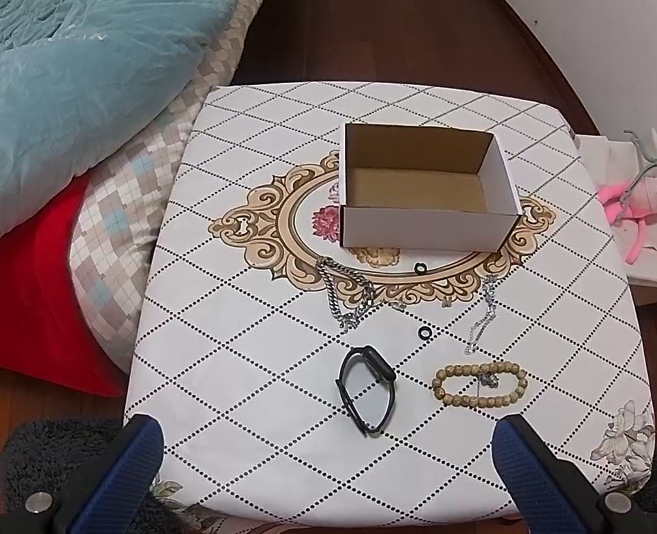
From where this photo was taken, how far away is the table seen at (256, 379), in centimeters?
34.9
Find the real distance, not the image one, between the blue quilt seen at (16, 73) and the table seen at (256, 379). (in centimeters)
47.4
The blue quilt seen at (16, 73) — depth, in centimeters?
34.0
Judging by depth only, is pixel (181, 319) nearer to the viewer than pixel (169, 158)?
Yes
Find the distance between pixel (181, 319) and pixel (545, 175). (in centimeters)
47.8
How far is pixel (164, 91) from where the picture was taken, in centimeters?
47.6
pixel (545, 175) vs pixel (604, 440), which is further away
pixel (545, 175)
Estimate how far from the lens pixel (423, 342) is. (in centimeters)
36.4
